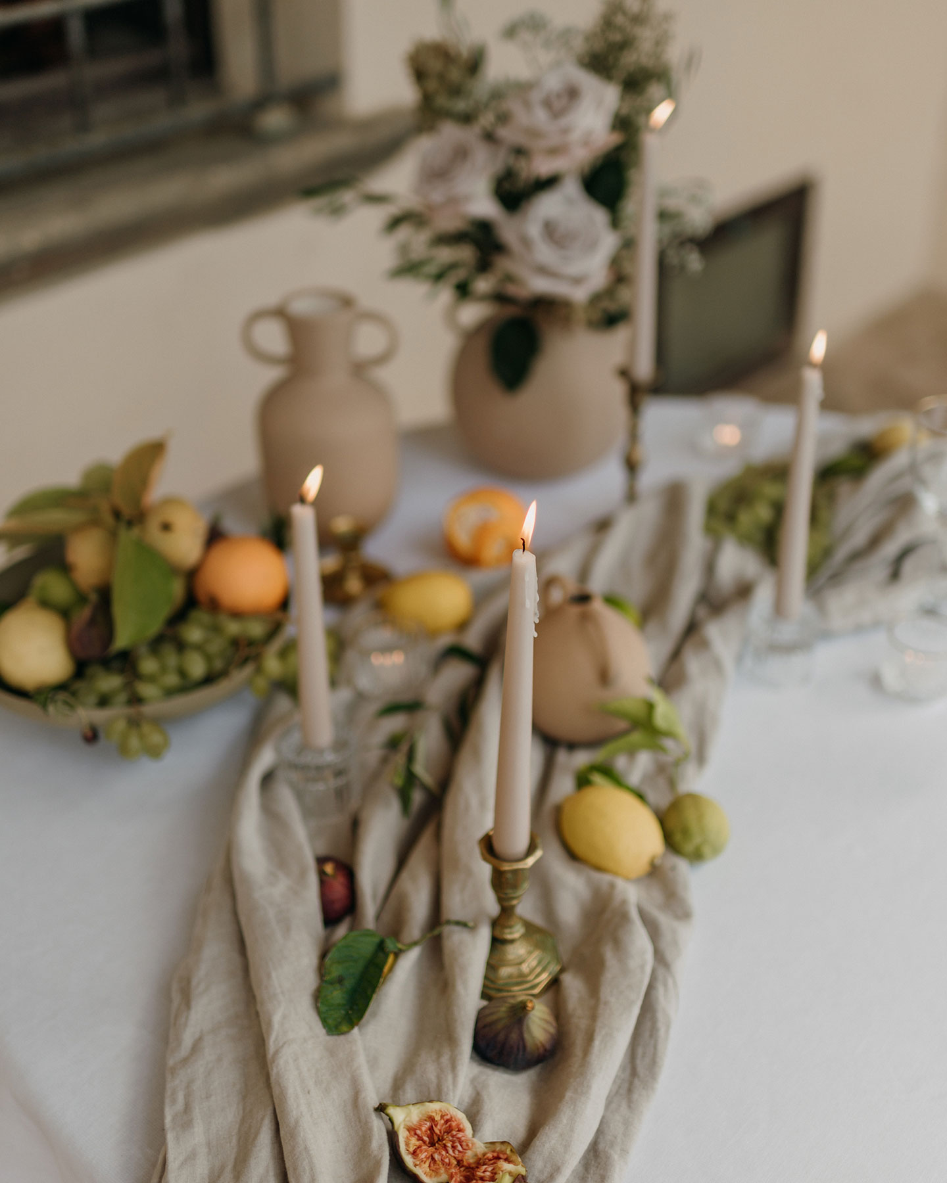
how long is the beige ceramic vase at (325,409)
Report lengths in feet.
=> Looks like 0.8 ft.
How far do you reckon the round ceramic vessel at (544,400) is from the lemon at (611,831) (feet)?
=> They're about 2.0 ft apart.
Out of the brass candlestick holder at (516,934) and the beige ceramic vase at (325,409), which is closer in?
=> Pretty sure it's the brass candlestick holder.
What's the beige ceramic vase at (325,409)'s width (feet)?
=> Best guess: 0.4 ft.
